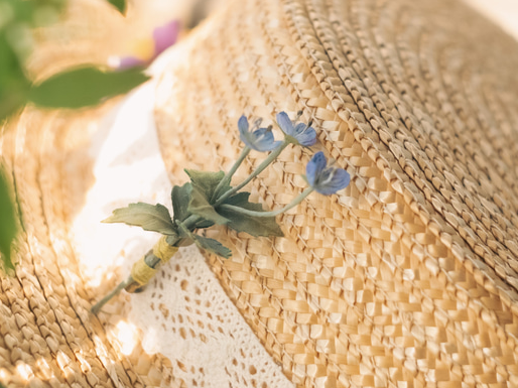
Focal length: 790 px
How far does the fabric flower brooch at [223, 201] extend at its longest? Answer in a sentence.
Measured along its longest side, the fabric flower brooch at [223, 201] is about 8.4 cm.
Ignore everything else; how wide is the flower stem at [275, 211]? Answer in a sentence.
To fit around the flower stem at [275, 211], the fingers should spread 0.2 cm.
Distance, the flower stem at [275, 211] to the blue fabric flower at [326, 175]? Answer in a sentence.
The blue fabric flower at [326, 175] lies at a distance from the flower stem at [275, 211] of about 1.8 cm.
